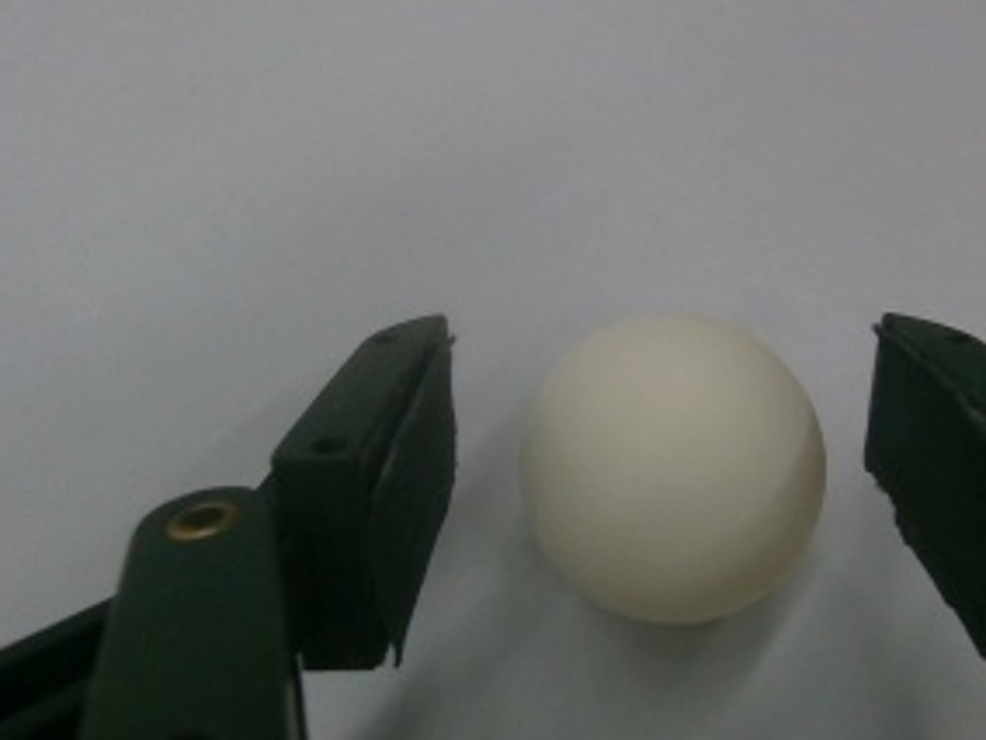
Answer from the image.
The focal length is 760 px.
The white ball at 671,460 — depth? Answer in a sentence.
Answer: The white ball at 671,460 sits 8 cm from the camera.
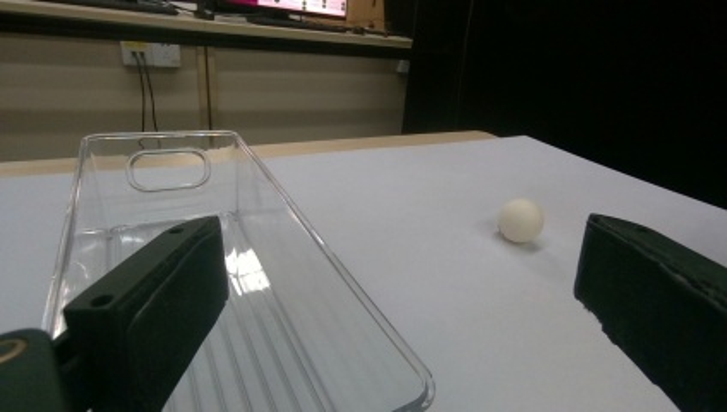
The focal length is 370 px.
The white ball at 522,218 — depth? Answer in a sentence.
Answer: The white ball at 522,218 sits 32 cm from the camera.
